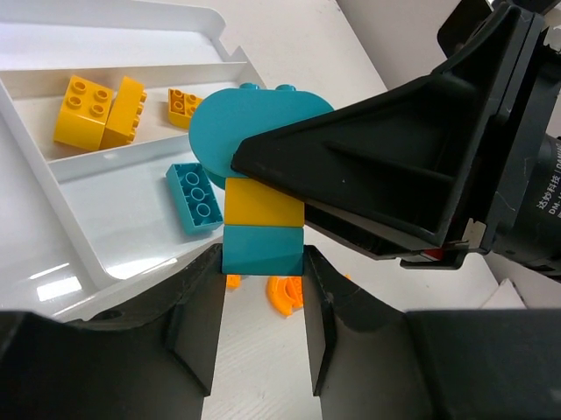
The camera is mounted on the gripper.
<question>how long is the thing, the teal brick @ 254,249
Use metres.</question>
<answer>Roughly 0.032 metres</answer>
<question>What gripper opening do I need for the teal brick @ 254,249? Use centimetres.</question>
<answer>Roughly 1.9 centimetres</answer>
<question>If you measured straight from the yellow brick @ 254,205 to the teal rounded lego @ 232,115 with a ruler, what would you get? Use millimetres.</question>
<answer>Roughly 38 millimetres</answer>
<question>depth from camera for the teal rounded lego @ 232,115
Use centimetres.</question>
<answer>Roughly 14.2 centimetres</answer>
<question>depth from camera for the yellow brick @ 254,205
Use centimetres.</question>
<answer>Roughly 14.0 centimetres</answer>
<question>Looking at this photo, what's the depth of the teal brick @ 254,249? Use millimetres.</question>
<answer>Roughly 138 millimetres</answer>
